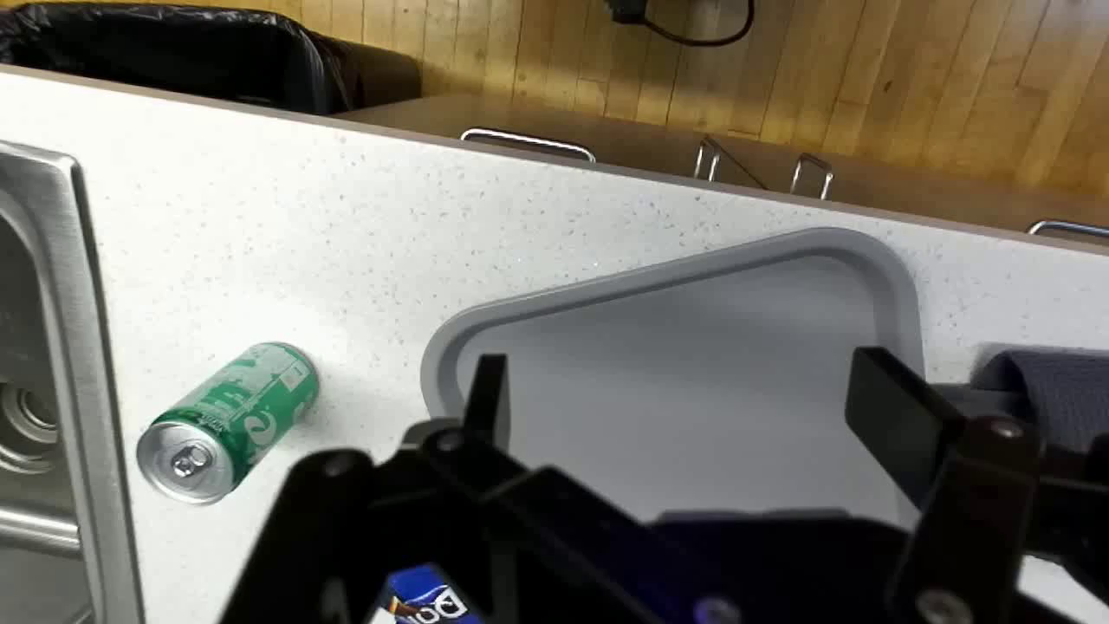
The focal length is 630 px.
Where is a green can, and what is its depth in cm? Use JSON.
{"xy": [217, 432], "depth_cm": 33.7}
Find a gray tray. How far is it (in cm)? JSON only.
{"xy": [679, 358], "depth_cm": 40.3}
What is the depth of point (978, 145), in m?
1.18
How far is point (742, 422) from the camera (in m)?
0.41
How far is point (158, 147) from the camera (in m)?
0.39
